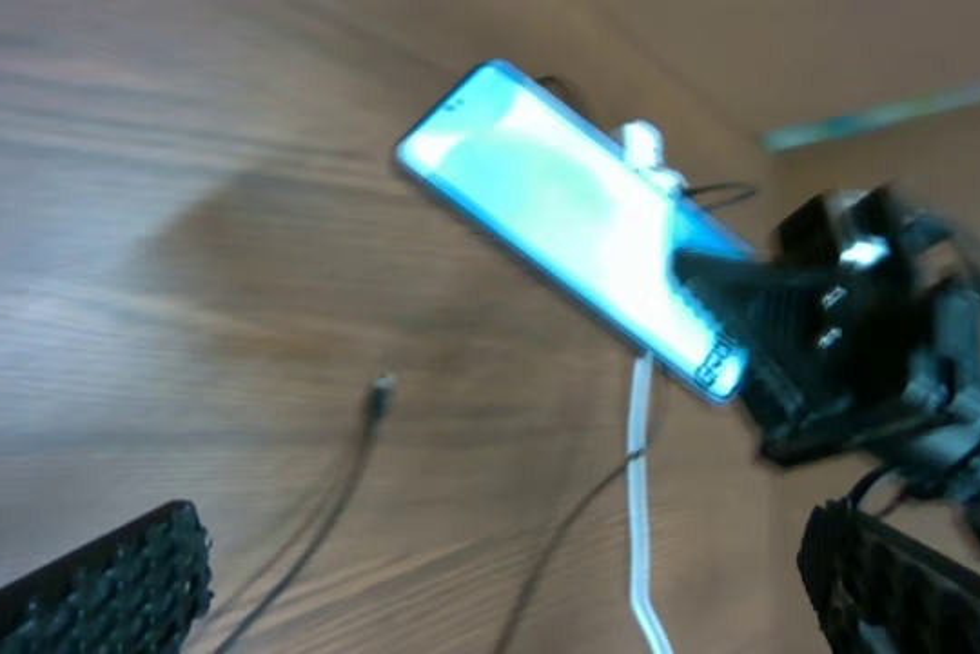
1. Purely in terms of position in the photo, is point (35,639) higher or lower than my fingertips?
Lower.
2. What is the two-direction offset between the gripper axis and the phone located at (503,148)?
0.4 centimeters right / 3.3 centimeters up.
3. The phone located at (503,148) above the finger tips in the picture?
Yes.
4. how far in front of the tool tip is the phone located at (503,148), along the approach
17.0 centimeters.
